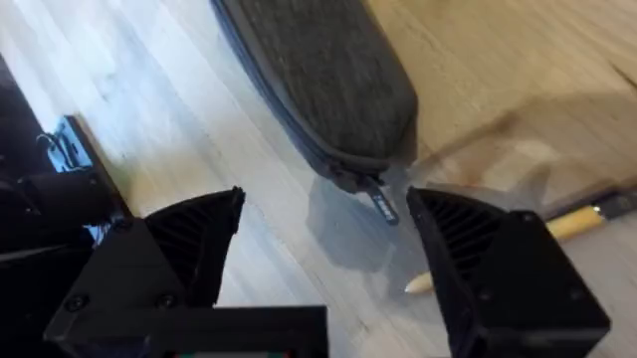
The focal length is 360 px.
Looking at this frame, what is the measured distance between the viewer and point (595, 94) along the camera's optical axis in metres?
0.182

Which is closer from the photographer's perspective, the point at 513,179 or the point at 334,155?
the point at 334,155

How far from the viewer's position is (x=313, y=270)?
282 millimetres

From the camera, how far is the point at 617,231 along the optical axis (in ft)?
0.601

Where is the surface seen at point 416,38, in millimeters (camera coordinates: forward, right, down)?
(223, 58, -84)

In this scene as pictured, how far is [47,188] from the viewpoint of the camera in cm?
35.6

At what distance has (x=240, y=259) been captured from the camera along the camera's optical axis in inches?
12.61

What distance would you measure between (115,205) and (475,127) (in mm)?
367

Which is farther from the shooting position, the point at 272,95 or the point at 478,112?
the point at 478,112

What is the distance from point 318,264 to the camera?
27.9cm

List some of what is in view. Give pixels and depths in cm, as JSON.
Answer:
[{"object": "yellow-tan pen", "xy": [557, 224], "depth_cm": 18.8}]

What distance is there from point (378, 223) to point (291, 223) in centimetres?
7.4

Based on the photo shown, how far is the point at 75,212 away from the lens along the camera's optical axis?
37.3 centimetres

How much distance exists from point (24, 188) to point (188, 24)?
218 mm

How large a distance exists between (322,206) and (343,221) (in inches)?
0.78

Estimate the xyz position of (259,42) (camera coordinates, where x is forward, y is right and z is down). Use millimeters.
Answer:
(181, -32, -66)

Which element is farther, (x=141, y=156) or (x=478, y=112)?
(x=141, y=156)

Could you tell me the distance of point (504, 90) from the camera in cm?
20.2
